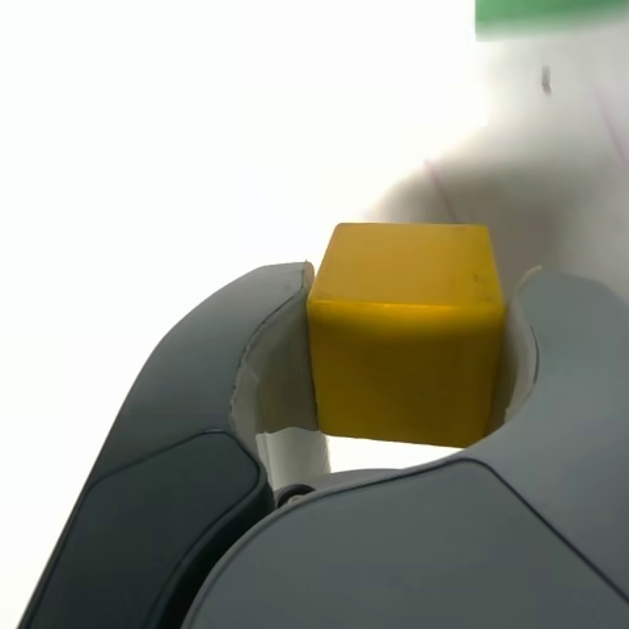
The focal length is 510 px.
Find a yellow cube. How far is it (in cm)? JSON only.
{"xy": [405, 330], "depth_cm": 10.1}
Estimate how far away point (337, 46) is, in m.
0.19
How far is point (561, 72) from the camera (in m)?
0.18
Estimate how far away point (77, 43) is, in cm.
21.3
